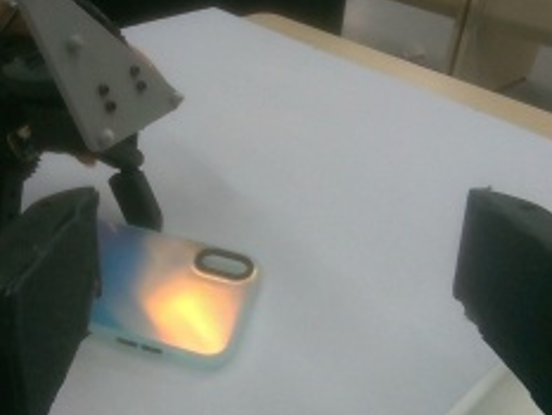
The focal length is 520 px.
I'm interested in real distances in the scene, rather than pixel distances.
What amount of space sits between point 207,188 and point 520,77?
2115mm

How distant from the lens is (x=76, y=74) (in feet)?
0.613

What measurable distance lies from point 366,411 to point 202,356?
0.253ft

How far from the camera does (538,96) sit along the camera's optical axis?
2049 millimetres

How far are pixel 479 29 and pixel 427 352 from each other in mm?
1699

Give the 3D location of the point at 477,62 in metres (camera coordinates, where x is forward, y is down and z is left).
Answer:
(1.830, -0.505, -0.696)

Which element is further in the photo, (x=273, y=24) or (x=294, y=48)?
(x=273, y=24)

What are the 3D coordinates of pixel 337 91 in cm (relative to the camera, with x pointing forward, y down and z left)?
(49.8, -11.2, -5.8)

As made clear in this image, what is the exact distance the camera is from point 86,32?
18.9cm

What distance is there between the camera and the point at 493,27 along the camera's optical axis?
167.8 centimetres

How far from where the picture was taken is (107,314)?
0.836 ft

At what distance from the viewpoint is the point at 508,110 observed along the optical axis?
0.525 m

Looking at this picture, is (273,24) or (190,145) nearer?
(190,145)

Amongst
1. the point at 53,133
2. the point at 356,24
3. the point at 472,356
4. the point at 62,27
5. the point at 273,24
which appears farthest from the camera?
the point at 356,24

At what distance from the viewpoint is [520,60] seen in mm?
2050

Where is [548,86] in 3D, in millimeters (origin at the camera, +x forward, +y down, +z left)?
(2120, -485, -1080)

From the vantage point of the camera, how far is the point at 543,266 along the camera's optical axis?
3.33 inches

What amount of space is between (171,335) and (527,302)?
192mm

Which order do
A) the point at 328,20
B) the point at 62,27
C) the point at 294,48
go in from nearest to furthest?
the point at 62,27, the point at 294,48, the point at 328,20

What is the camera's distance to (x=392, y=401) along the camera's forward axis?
23.6 cm

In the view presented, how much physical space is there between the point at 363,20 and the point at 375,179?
8.373ft

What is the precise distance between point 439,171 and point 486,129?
0.090 metres

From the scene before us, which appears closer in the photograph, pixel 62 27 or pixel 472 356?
pixel 62 27
